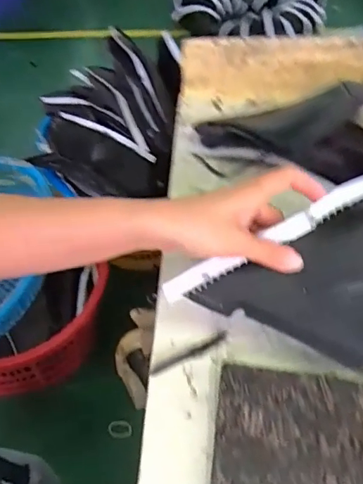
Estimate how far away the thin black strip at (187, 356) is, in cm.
44.0
